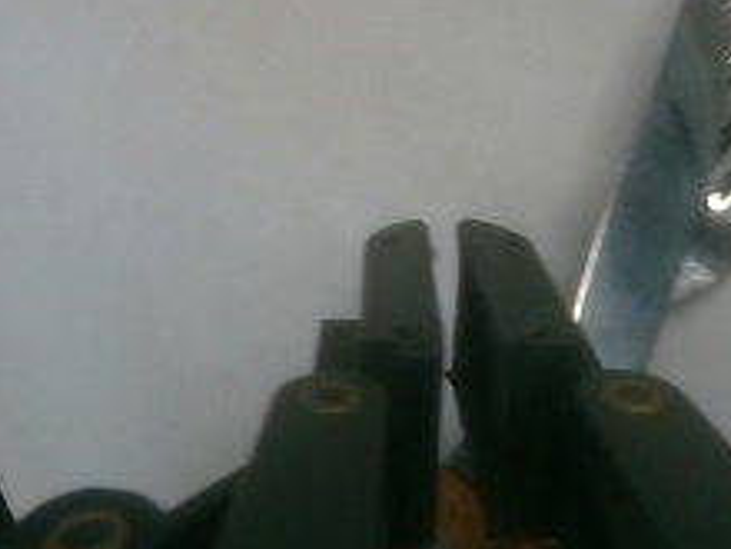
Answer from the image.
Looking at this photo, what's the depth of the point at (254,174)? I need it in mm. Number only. 144
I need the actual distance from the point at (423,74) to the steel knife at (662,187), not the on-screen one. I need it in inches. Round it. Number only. 2
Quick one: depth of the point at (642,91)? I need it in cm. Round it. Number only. 14
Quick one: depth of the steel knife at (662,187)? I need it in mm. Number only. 126
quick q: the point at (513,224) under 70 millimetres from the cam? No
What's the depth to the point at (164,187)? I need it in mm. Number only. 147
